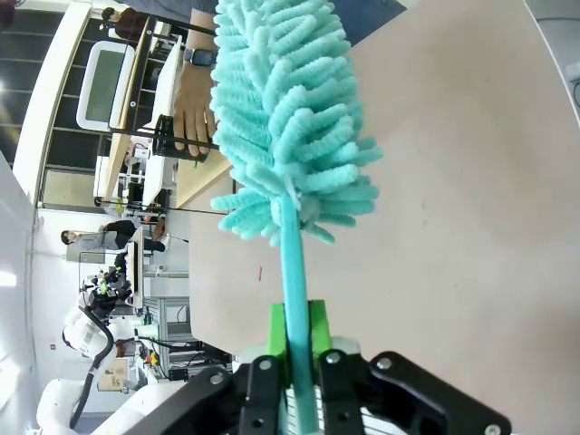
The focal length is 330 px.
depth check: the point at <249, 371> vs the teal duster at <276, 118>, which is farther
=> the teal duster at <276, 118>
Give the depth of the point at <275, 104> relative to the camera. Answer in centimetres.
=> 15 cm
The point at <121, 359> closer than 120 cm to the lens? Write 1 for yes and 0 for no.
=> 0
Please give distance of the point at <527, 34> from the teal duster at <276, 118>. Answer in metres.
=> 0.35 m
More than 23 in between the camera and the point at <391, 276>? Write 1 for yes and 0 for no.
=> 0
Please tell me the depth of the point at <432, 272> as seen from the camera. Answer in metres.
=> 0.38 m
